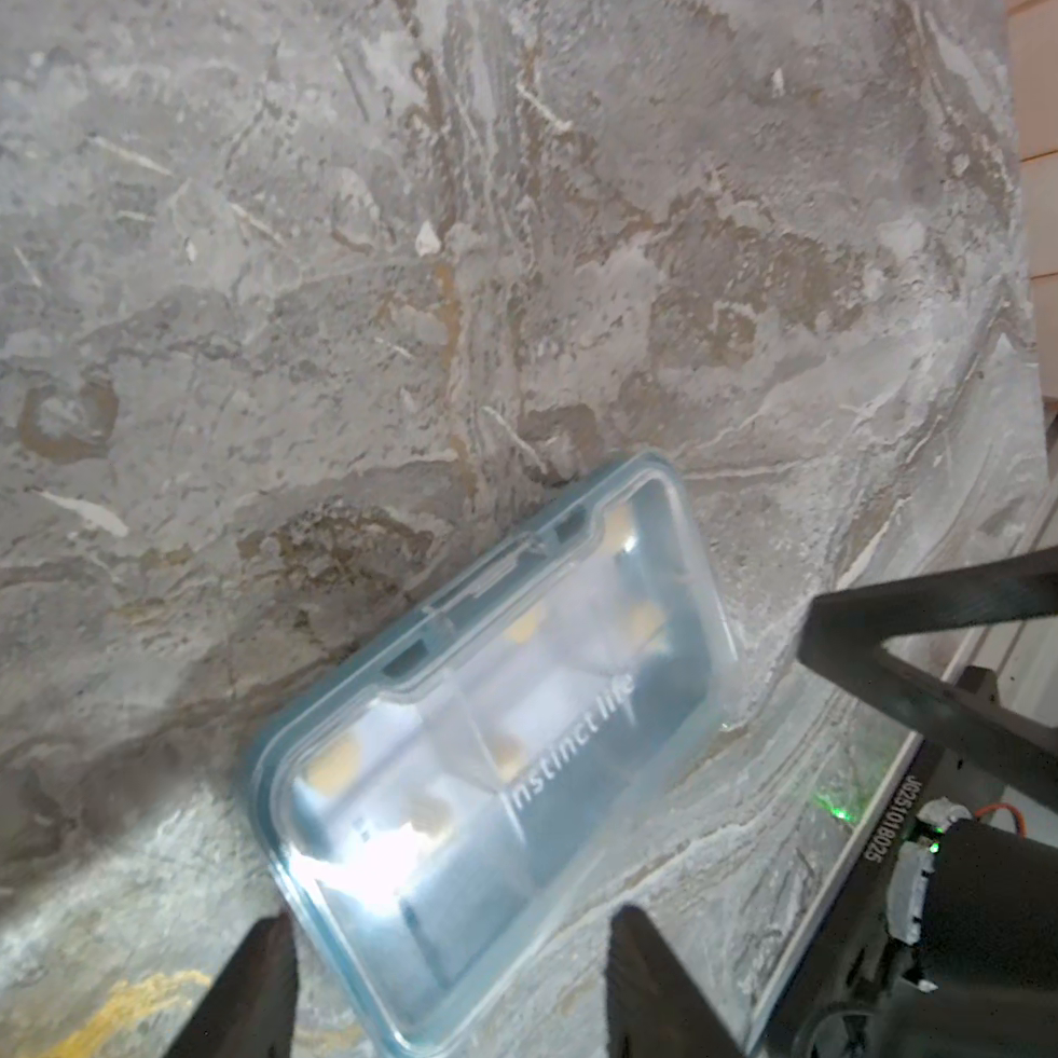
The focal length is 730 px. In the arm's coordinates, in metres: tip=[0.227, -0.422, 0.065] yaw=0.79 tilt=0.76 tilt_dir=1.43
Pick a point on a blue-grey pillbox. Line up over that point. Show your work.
Blue-grey pillbox: pixel (497, 755)
Going straight down, the gripper lands at: (318, 834)
Offset right in the image ≈ 0.044 m
Offset up in the image ≈ 0.003 m
Image right, in the arm's axes = (cos(yaw), sin(yaw)) = (cos(0.79), sin(0.79)) = (0.704, 0.710)
Image up, in the arm's axes = (-sin(yaw), cos(yaw)) = (-0.710, 0.704)
Move = offset right · image right + offset up · image up = 0.044 · (0.704, 0.710) + 0.003 · (-0.710, 0.704) = (0.029, 0.033) m
New position = tip + move = (0.227, -0.422) + (0.029, 0.033) = (0.256, -0.389) m
Distance to move = √(0.029² + 0.033²) = 0.044 m
Lined up to begin with (within 0.02 m)? 0.044 ≥ 0.02, so no
